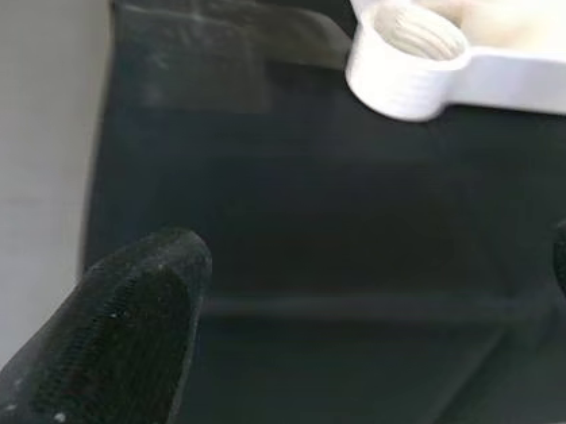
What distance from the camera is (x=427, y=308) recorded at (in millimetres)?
214

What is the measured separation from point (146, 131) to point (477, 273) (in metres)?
0.150

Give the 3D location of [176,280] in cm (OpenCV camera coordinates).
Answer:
(-1.6, 1.0, 8.8)

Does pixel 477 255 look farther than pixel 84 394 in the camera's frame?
Yes

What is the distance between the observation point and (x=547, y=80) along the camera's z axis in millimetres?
274

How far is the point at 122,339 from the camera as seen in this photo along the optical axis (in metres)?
0.072

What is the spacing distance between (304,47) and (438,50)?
7.2cm

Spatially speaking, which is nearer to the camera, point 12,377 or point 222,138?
point 12,377

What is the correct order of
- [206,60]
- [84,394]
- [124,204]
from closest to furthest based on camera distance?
1. [84,394]
2. [124,204]
3. [206,60]

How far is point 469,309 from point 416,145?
8.6cm

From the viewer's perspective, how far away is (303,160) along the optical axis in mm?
240

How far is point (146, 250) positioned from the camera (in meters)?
0.088

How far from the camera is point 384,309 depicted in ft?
0.697

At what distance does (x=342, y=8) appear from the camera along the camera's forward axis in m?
0.327

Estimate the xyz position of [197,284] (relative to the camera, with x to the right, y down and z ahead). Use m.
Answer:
(-0.014, 0.012, 0.097)

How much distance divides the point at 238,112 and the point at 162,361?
0.185 m

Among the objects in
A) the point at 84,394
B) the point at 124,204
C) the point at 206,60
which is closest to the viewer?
the point at 84,394

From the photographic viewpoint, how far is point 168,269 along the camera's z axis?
8.7 cm

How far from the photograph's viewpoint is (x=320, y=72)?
0.927ft

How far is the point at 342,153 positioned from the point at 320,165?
1.4 cm

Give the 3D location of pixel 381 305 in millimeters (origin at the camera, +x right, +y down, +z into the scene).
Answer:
(38, 36, 212)

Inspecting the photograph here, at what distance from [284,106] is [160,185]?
75mm

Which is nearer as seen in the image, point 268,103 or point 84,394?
point 84,394
